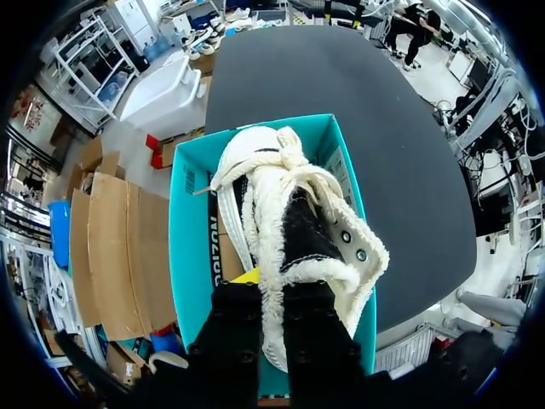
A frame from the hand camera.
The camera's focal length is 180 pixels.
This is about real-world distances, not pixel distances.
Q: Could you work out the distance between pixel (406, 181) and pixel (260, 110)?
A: 38.8 centimetres
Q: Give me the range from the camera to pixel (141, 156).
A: 136.0 centimetres
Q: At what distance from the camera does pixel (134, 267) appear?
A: 38.3 centimetres
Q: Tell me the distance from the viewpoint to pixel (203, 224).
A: 25.7 centimetres
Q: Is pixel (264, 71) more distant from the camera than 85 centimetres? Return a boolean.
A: false
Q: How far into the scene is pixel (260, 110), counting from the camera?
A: 41.1 centimetres
